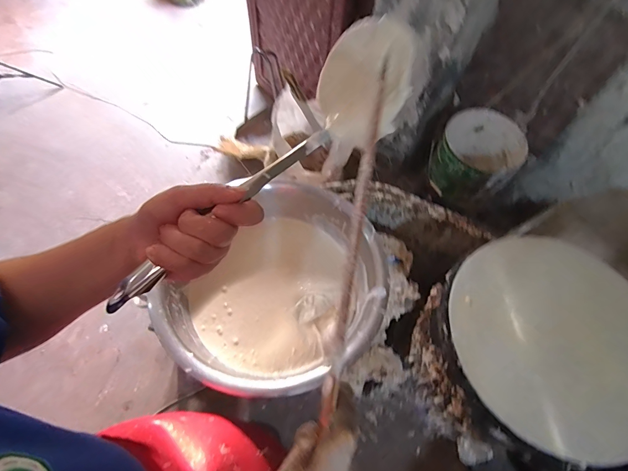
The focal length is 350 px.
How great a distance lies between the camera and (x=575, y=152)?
138.9cm

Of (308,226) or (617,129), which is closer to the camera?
(308,226)

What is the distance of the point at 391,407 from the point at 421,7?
1.521 m

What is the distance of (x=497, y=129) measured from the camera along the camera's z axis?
1385 millimetres

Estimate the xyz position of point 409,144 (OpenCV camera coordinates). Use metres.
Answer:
(0.486, -0.463, 1.770)

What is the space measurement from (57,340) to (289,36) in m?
1.697

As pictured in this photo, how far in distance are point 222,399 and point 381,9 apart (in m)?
1.634

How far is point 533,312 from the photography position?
62.7 centimetres

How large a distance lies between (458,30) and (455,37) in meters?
0.032

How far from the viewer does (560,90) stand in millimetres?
1244

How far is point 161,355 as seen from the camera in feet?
4.581

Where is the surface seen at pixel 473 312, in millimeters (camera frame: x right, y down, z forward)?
(294, 142, 641)

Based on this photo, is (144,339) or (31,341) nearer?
(31,341)

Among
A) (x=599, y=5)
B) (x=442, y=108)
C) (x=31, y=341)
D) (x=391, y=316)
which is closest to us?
(x=31, y=341)

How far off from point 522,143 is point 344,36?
1.227m

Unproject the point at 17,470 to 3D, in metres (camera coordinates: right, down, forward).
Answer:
(-0.165, 0.131, 0.194)

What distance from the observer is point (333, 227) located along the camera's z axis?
3.012ft

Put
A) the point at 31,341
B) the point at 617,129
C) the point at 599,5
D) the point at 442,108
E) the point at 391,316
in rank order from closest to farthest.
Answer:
the point at 31,341 → the point at 391,316 → the point at 599,5 → the point at 617,129 → the point at 442,108

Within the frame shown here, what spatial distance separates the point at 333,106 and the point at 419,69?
1279 mm

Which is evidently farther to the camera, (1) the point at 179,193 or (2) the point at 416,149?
(2) the point at 416,149

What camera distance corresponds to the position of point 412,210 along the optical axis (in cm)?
98.6

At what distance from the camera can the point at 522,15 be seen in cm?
124.0

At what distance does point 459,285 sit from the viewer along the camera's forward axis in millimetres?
661
